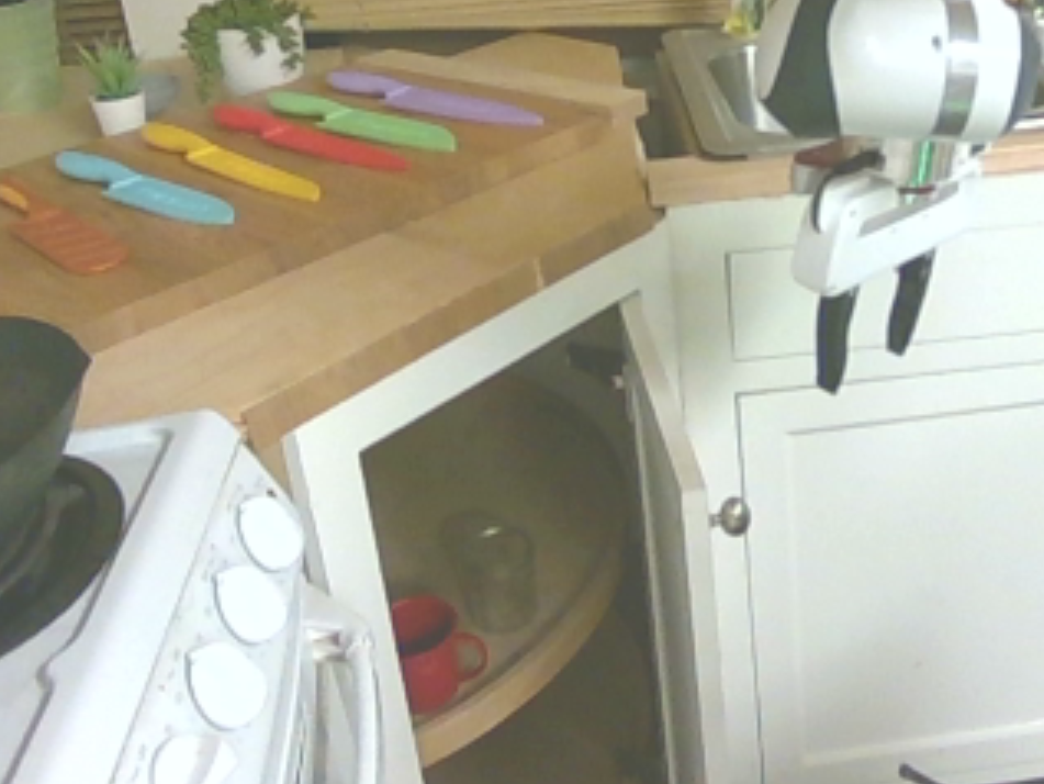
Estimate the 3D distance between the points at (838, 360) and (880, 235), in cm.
10.4
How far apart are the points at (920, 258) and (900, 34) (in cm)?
27.0
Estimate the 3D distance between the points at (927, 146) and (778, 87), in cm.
16.0
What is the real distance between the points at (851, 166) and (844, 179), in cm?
1.0
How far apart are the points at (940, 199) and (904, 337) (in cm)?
12.3
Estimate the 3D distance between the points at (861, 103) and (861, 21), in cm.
5.0
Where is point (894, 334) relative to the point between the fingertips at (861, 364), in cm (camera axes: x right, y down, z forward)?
3.0, -2.1, 2.3
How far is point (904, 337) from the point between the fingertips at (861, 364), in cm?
4.5
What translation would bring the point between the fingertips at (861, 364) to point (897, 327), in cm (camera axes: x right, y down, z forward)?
3.2, -2.7, 1.9
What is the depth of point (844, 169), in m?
0.90
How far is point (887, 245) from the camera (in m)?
0.96
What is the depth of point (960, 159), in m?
0.95
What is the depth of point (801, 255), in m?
0.92
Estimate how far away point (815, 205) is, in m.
0.90
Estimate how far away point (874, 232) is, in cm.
93.8
